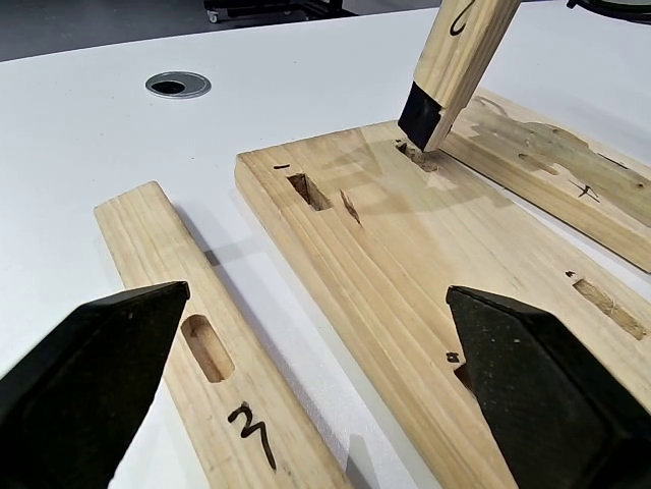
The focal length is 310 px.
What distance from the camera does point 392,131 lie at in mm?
241

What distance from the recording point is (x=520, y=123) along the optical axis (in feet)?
0.903

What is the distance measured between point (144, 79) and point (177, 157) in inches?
5.38

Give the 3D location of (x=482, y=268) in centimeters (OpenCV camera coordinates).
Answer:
(8.4, 0.1, 16.4)

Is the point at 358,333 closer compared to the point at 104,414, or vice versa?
the point at 104,414

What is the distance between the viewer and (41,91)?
0.881ft

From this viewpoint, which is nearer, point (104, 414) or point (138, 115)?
point (104, 414)

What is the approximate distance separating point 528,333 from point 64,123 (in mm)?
331

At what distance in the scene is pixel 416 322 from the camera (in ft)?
0.454

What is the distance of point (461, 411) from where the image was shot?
0.117m

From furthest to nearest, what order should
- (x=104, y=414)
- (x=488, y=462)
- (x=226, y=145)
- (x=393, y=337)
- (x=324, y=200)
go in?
(x=226, y=145)
(x=324, y=200)
(x=393, y=337)
(x=488, y=462)
(x=104, y=414)

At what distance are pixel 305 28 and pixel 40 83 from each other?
340mm

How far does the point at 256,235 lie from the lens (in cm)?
19.0

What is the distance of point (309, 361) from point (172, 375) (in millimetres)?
58

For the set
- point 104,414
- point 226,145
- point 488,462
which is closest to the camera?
point 104,414

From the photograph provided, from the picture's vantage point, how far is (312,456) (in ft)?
0.340

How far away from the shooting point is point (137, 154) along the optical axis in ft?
0.748

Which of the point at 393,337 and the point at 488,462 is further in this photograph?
the point at 393,337

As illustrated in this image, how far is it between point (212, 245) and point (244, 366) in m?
0.088

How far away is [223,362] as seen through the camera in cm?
12.3

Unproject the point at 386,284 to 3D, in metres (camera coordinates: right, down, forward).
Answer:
(0.029, 0.009, 0.149)

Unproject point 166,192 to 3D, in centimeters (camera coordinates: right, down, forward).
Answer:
(-10.6, -5.0, 20.6)

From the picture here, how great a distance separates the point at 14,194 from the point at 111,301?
0.198 m
